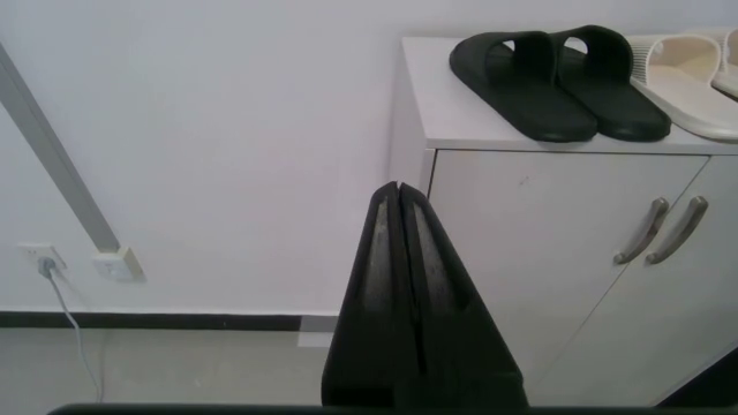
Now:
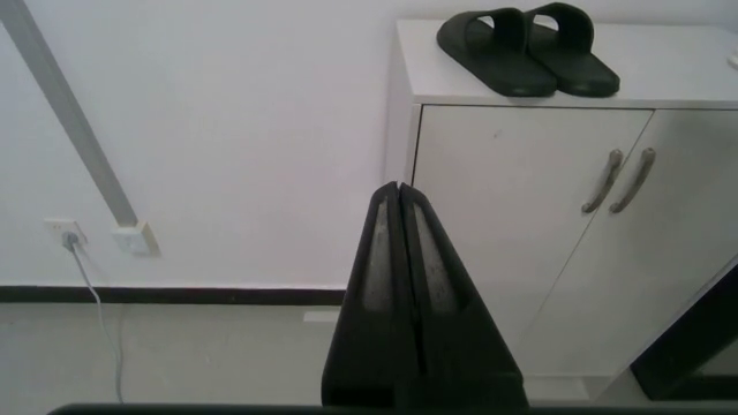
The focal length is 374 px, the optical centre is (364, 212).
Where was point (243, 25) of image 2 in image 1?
[231, 41]
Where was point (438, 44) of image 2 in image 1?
[452, 69]
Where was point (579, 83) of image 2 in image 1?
[623, 126]
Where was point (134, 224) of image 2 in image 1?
[116, 249]
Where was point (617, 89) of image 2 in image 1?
[667, 132]
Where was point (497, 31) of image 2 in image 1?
[519, 55]
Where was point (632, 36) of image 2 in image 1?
hidden
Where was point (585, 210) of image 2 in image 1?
[618, 261]
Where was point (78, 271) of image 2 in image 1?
[56, 297]
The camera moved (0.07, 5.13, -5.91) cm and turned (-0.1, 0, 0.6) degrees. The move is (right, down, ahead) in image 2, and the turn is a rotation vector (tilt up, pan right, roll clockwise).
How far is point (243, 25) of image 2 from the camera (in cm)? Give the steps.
Same point in image 1: (231, 41)
Lens distortion: small
Corrected for the turn = (231, 41) rotated by (0.1, 0, -0.6) degrees = (229, 42)
Shift in y = 42 - 25 = 17 px
Pixels from centre = 42 - 212 = -170 px
Depth = (focal length * move down - pixels from centre * move ahead) / shift = (374 * 5.13 - (-170) * (-5.91)) / 17 = (1918.62 - 1004.7) / 17 = 913.92 / 17 = 53.8 cm
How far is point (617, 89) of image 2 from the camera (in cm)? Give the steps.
Same point in image 1: (667, 132)
Lens distortion: too large to triangulate
Depth ≈ 35.8 cm
